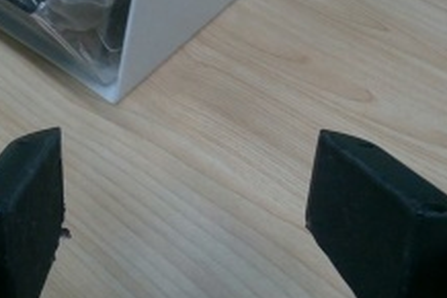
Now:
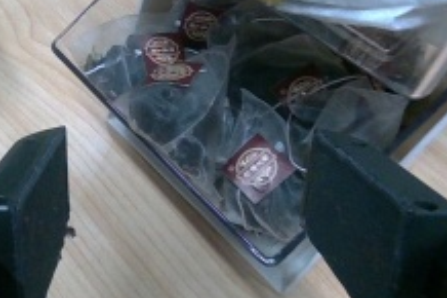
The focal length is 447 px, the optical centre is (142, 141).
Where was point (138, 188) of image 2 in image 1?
out of view
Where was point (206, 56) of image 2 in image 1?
out of view
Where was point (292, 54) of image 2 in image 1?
out of view
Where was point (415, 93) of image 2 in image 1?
out of view
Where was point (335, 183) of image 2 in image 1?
on the gripper
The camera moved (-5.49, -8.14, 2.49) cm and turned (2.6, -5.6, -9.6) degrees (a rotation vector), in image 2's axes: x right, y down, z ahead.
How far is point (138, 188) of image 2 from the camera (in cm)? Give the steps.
Same point in image 1: out of view, so can't triangulate
Estimated depth ≈ 24.2 cm
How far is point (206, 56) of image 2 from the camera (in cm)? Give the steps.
Same point in image 1: out of view, so can't triangulate
Estimated depth ≈ 18.0 cm
